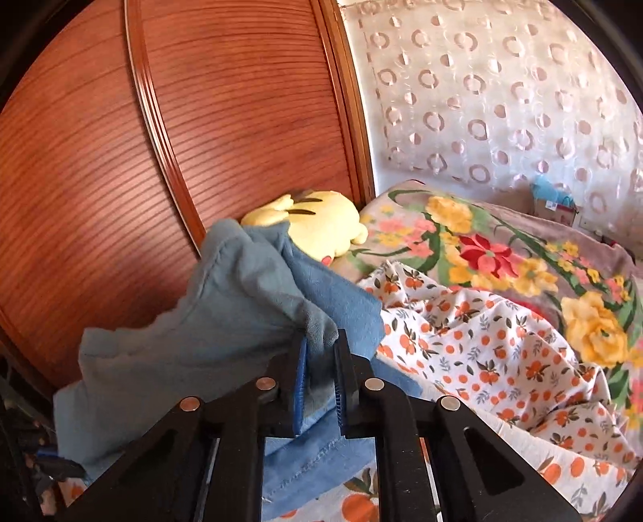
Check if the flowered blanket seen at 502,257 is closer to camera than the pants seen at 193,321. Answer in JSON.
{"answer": false}
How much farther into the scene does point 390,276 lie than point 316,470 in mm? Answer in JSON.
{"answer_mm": 431}
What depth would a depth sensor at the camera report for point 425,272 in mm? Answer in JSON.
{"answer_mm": 596}
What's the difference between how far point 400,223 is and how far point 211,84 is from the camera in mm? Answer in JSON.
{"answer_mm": 296}
